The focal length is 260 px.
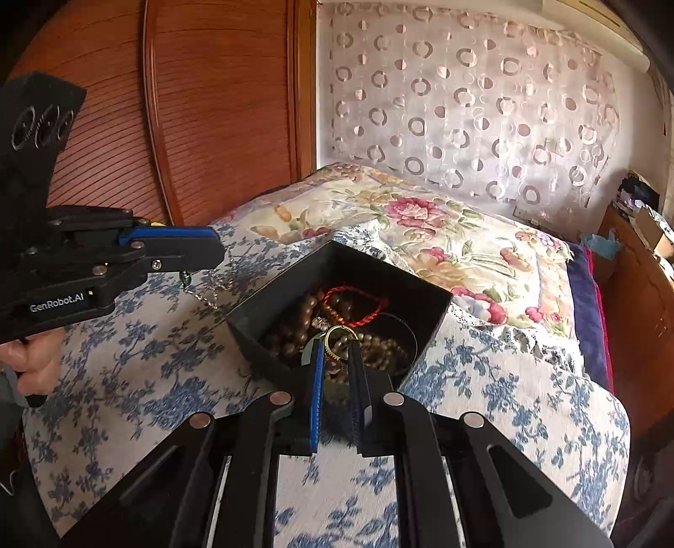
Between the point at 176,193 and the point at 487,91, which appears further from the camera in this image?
the point at 487,91

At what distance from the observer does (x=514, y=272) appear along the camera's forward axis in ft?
2.468

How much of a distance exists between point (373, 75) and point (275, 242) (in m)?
1.958

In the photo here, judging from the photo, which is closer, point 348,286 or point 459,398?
point 459,398

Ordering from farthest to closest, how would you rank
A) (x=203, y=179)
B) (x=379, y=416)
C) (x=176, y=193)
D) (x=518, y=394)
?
(x=203, y=179)
(x=176, y=193)
(x=518, y=394)
(x=379, y=416)

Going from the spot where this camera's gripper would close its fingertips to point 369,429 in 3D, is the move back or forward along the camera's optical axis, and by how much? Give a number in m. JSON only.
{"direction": "back", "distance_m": 0.057}

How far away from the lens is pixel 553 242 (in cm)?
90.7

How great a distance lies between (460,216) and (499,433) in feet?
3.780

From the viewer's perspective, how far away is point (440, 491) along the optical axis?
4.2 centimetres

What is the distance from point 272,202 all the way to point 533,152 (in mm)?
1743

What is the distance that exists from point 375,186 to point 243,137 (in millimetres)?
673

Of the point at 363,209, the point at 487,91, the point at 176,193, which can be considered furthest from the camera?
the point at 487,91

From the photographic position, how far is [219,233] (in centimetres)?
38.2

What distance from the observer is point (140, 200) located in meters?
0.679

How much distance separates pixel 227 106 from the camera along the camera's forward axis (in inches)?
30.77

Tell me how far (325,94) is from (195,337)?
7.478 feet

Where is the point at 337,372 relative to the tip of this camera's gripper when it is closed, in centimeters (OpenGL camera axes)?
(0.0, -2.7, -5.1)

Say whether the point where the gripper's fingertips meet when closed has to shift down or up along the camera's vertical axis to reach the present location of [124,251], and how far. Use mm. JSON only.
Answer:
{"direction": "up", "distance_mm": 51}

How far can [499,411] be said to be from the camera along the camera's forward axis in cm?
16.9

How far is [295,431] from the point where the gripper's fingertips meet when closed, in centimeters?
6.1

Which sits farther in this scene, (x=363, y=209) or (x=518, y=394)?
(x=363, y=209)

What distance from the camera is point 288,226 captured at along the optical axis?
2.892ft

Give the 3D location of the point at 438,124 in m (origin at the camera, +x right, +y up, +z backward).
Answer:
(0.748, 1.156, -1.520)

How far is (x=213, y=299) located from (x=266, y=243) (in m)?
0.114

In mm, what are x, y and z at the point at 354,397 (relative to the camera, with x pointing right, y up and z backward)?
(6, -39, -83)

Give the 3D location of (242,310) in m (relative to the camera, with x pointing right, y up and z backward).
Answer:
(-0.071, -0.020, -0.190)

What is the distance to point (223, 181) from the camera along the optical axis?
94.4 cm
